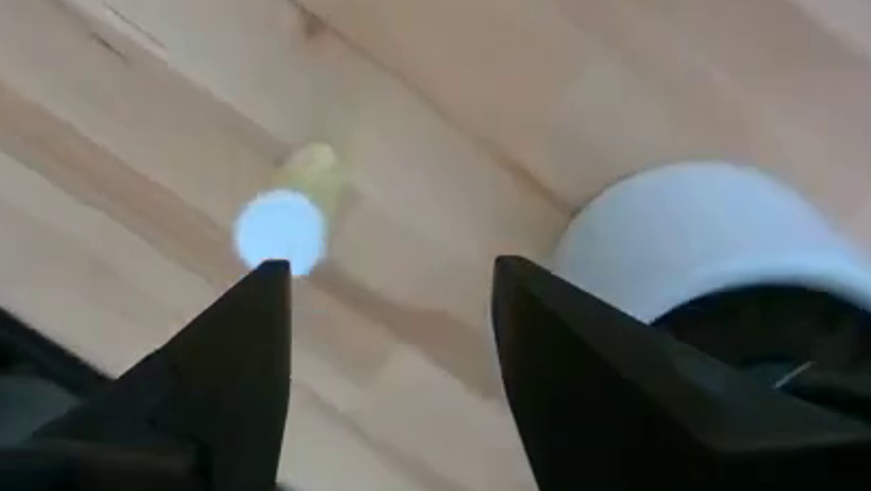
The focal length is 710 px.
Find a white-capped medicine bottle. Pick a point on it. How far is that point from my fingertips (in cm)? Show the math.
Where the fingertips would meet: pixel (408, 294), depth: about 10.9 cm
White-capped medicine bottle: pixel (282, 230), depth: about 20.3 cm
Ahead = object depth - fingertip depth = 20.3 - 10.9 = 9.4 cm
Right of the fingertips: about -2.7 cm
Down from the fingertips: about -0.2 cm
Distance = sqrt(ahead^2 + right^2 + down^2) = sqrt(9.4^2 + (-2.7)^2 + (-0.2)^2) = 9.8 cm
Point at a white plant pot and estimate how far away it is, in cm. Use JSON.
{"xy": [755, 254], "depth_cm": 17.0}
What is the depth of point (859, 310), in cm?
17.1
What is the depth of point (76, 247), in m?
0.293
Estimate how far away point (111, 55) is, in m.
0.259
